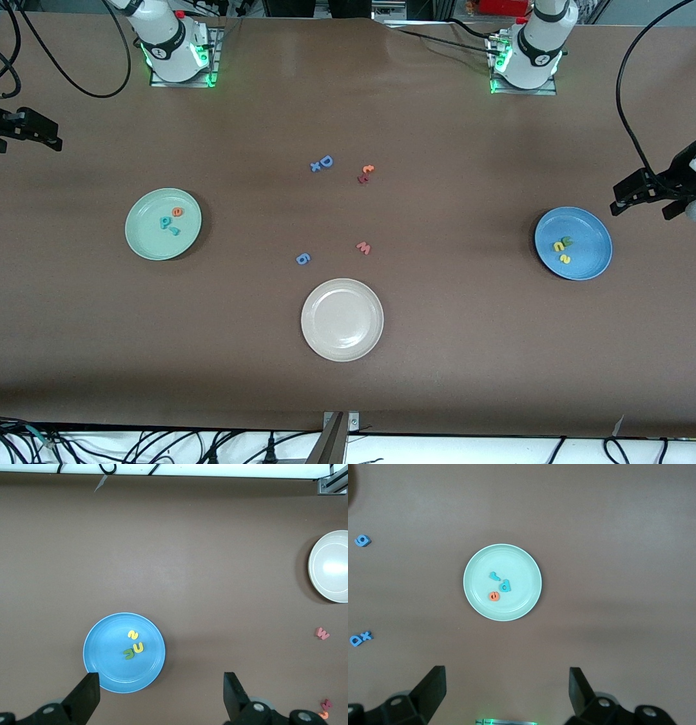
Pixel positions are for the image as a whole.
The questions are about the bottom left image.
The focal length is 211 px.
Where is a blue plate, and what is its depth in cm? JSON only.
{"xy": [104, 656], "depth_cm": 52.8}
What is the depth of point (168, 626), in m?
0.548
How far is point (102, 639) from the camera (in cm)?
52.7
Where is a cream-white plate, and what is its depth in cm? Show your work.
Position in the image: (331, 568)
Edge pixels: (327, 533), (327, 599)
Span in the image = 599 - 533 = 66 px
Physical span ~ 17.8 cm
Depth = focal length * physical span / span in the image = 211 * 17.8 / 66 = 56.9 cm
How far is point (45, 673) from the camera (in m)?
0.522
